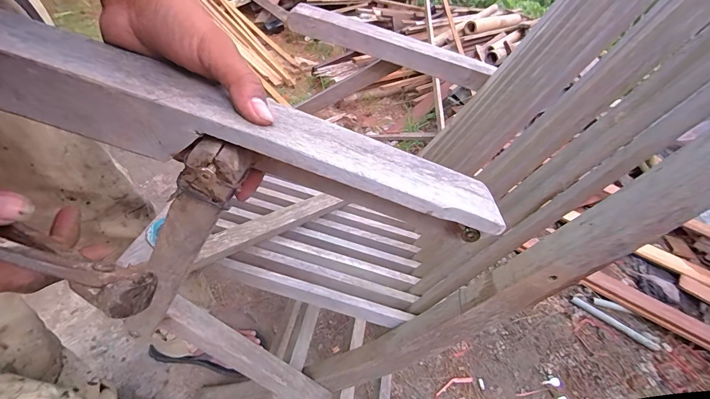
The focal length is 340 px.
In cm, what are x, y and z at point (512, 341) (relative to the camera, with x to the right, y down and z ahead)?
(41.6, 37.6, 90.5)

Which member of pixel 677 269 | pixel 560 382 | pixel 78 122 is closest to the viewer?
pixel 78 122

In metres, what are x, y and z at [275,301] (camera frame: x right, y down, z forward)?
(-0.210, 0.268, 0.902)

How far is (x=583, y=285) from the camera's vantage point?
106.8cm

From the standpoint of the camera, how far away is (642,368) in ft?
2.989

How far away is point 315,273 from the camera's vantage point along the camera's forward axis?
1.546 ft

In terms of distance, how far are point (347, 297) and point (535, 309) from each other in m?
0.781

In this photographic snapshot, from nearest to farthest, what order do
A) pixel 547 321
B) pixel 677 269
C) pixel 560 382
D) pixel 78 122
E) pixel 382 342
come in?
pixel 78 122 < pixel 382 342 < pixel 560 382 < pixel 547 321 < pixel 677 269

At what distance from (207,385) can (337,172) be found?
747mm

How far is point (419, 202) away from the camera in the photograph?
0.207 m

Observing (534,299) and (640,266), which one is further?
(640,266)

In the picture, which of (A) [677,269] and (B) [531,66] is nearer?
(B) [531,66]

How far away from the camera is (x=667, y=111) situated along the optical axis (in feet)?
0.910

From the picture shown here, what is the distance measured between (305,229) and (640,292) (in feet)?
3.667

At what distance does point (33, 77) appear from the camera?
19.5cm

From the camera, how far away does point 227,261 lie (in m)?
0.450

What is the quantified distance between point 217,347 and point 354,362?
187 mm

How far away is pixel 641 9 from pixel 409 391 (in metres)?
0.788

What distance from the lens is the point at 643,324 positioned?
996mm

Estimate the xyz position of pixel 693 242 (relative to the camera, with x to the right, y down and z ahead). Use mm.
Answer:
(1307, 164, 1323)

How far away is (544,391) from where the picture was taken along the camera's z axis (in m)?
0.823

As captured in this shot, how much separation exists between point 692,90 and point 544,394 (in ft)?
2.621

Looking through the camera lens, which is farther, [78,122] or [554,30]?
[554,30]
